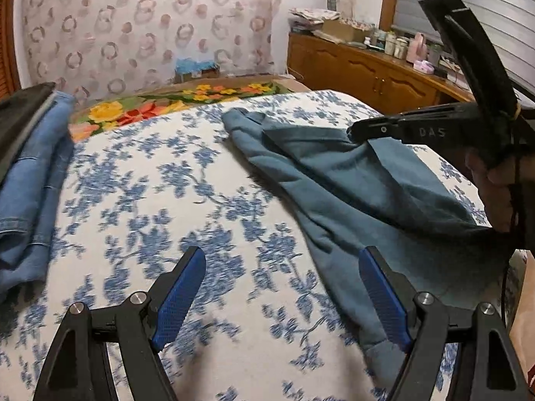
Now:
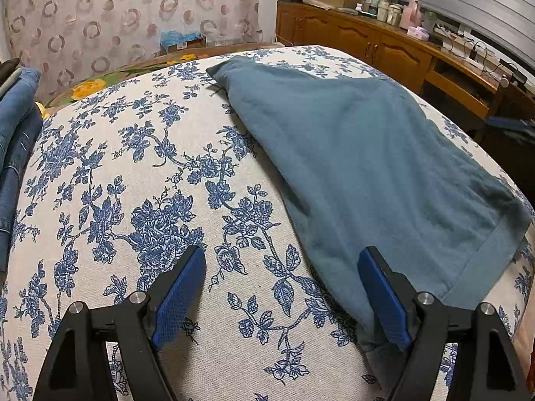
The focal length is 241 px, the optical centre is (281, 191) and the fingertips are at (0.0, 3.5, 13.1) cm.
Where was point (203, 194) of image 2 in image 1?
[239, 229]
